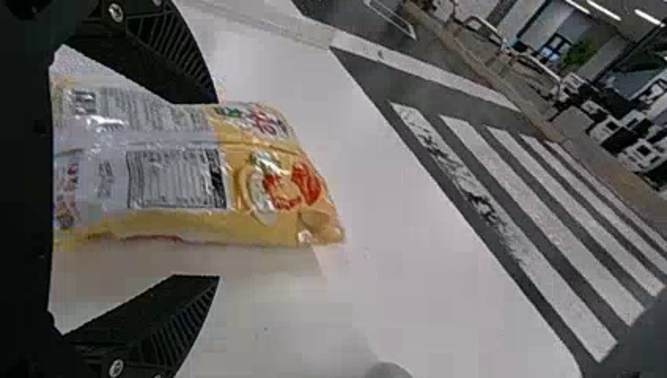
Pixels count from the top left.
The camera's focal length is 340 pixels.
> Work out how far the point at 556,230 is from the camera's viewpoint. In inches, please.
Approx. 112.3 in.
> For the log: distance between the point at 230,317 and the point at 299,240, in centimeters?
Approx. 8.7 cm.
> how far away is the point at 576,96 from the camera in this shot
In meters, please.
Approx. 7.300 m.
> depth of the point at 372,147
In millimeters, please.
Approx. 558 mm.
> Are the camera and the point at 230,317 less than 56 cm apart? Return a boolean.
True
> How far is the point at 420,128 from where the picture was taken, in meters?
Approx. 2.932 m.
